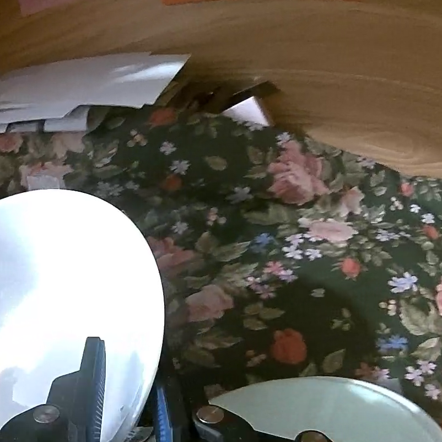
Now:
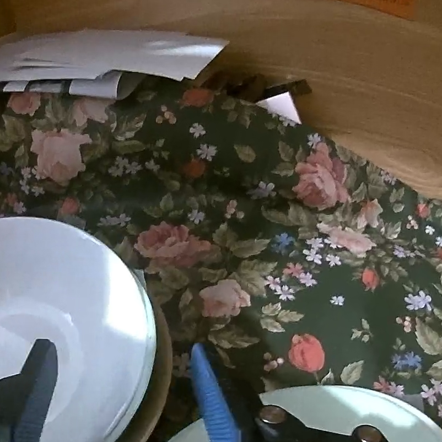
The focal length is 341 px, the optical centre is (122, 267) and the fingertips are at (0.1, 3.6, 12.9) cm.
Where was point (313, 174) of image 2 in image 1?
[286, 173]
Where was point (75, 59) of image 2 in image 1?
[47, 98]
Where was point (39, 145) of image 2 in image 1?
[27, 179]
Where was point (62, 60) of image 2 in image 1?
[35, 100]
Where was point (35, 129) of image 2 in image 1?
[22, 164]
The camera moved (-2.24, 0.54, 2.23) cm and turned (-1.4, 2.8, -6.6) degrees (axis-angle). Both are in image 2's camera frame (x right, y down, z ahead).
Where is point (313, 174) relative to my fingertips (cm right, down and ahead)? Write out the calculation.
Match in image 1: (286, 173)
Lens distortion: too large to triangulate
Depth ≈ 25.1 cm
Right of the camera ≈ 16.3 cm
Down from the camera ≈ -7.9 cm
Offset = (right, down, depth) − fingertips = (16.3, -7.9, 25.1) − (0.1, 3.6, 12.9) = (16.2, -11.5, 12.2) cm
Would the fingertips close on that exact spot? no
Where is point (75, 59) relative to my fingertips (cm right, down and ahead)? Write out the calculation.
Match in image 1: (47, 98)
Lens distortion: large, but it has little effect on this depth
Corrected for the turn = (47, 98) rotated by (1.4, -2.8, 6.6) degrees = (49, 77)
Disparity in x = 49 − 75 = -26 px
Pixels from centre = 49 − 122 = -73 px
Depth = (focal length × move right − pixels from centre × move ahead) ÷ disparity = (341 × (-2.24) − (-73) × 2.23) ÷ (-26) = (-763.84 − (-162.79)) ÷ (-26) = -601.05 ÷ (-26) = 23.1 cm
Right of the camera ≈ -3.7 cm
Down from the camera ≈ -16.3 cm
Offset = (right, down, depth) − fingertips = (-3.7, -16.3, 23.1) − (0.1, 3.6, 12.9) = (-3.8, -19.9, 10.2) cm
Would the fingertips close on that exact spot? no
